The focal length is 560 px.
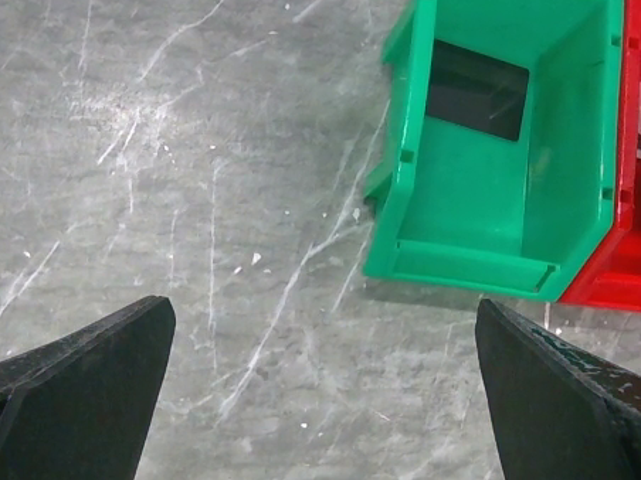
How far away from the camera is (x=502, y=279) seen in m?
0.315

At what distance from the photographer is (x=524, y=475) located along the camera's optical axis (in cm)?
10.8

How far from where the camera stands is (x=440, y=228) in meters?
0.353

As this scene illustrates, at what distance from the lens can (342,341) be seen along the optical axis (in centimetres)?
33.4

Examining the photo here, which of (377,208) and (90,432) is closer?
(90,432)

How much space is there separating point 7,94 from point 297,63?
0.556 feet

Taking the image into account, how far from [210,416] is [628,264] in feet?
0.957

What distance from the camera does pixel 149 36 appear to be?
0.341 meters

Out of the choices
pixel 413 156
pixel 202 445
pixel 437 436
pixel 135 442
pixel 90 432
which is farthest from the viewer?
pixel 437 436

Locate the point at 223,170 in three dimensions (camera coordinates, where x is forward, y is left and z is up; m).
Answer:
(0.337, 0.058, 0.042)

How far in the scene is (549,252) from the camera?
1.081 ft

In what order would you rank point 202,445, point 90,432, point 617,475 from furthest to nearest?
point 202,445, point 90,432, point 617,475

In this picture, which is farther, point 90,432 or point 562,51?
point 562,51

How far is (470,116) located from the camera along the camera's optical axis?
0.364 m

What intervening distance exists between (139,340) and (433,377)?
0.810 ft

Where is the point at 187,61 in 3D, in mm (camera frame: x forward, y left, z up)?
(343, 81, 109)

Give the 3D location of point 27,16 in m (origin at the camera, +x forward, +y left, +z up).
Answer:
(0.332, 0.172, 0.132)

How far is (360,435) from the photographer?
32.8 cm

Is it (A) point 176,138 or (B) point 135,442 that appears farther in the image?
(A) point 176,138

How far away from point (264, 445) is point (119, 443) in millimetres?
216

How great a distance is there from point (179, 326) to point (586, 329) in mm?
260

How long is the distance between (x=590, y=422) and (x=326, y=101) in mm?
299

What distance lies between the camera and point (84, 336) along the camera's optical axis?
113 mm
